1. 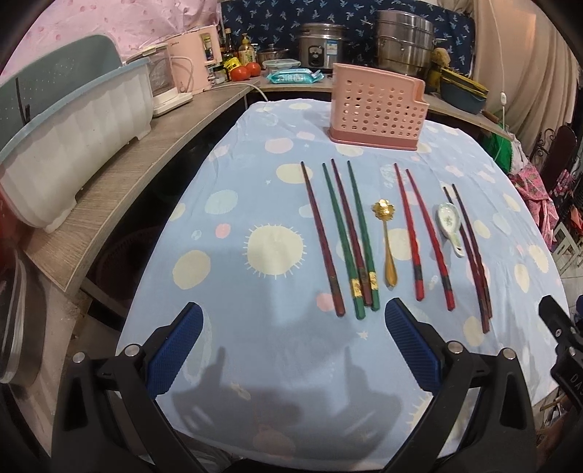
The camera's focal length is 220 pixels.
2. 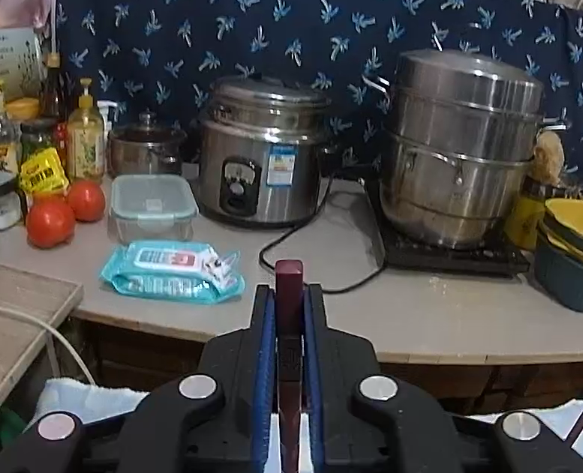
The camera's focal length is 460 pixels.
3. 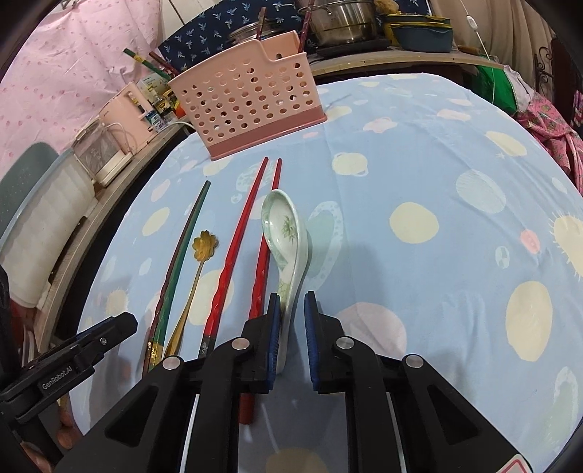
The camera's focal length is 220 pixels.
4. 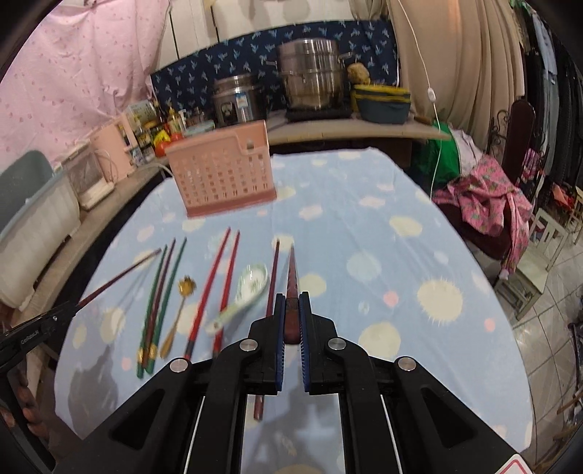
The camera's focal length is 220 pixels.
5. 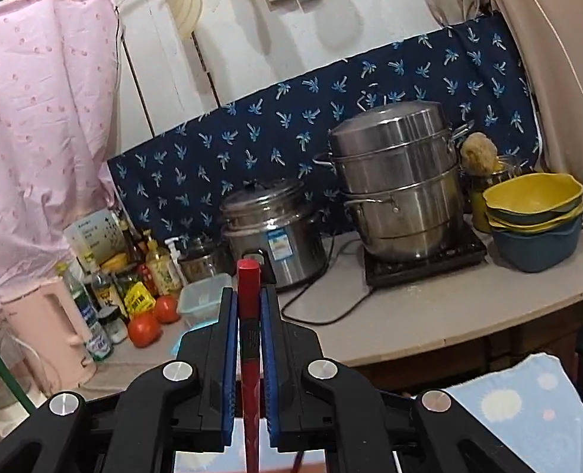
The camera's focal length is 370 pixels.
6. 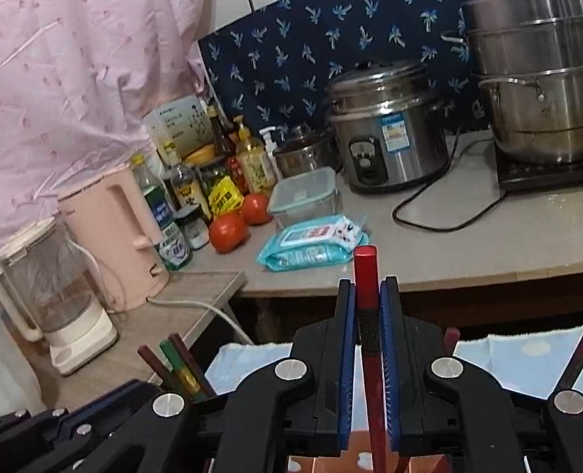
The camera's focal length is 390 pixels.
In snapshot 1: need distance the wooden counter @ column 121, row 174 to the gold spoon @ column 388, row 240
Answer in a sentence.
The gold spoon @ column 388, row 240 lies at a distance from the wooden counter @ column 121, row 174 of about 41.3 cm.
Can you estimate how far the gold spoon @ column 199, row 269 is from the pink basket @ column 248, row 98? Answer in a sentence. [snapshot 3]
A string stretched from the pink basket @ column 248, row 98 to the gold spoon @ column 199, row 269 would measure 22.4 cm.
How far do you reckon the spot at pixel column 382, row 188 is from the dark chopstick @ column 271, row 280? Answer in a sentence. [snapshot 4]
A string stretched from the spot at pixel column 382, row 188 to the dark chopstick @ column 271, row 280 would measure 29.3 cm.
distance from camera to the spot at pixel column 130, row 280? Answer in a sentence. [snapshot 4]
The depth of the spot at pixel column 130, row 280 is 30.9 cm.
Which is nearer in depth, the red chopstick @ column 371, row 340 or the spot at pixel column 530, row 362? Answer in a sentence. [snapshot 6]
Of the red chopstick @ column 371, row 340 and the spot at pixel column 530, row 362, the camera is closer to the red chopstick @ column 371, row 340.
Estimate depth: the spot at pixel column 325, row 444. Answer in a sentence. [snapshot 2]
The picture puts the spot at pixel column 325, row 444 at a depth of 7.4 cm.
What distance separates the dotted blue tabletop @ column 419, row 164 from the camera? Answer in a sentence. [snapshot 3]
The picture puts the dotted blue tabletop @ column 419, row 164 at a depth of 16.5 cm.
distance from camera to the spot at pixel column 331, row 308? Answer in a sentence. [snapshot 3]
The distance from the camera to the spot at pixel column 331, row 308 is 12.4 cm.
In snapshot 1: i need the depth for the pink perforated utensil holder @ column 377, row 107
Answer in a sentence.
The distance from the camera to the pink perforated utensil holder @ column 377, row 107 is 32.5 cm.
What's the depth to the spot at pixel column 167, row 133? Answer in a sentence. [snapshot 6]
The camera sees the spot at pixel column 167, row 133 at a depth of 108.1 cm.
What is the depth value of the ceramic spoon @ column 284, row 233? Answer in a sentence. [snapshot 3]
The distance from the camera to the ceramic spoon @ column 284, row 233 is 15.1 cm.
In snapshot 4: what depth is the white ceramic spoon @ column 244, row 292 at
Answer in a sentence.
The distance from the camera to the white ceramic spoon @ column 244, row 292 comes out to 27.0 cm.
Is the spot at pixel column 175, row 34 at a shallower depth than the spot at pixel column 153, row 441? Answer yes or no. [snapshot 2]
no
